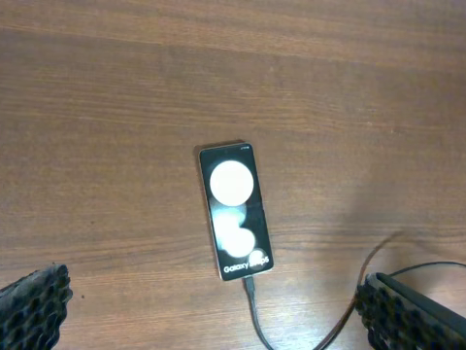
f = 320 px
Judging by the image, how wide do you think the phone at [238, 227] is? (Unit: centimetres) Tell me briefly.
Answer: The real-world width of the phone at [238, 227] is close to 7.0 cm.
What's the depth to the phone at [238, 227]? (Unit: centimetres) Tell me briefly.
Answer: The camera sees the phone at [238, 227] at a depth of 39.5 cm.
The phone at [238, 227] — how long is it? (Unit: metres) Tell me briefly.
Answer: The longest side of the phone at [238, 227] is approximately 0.164 m.
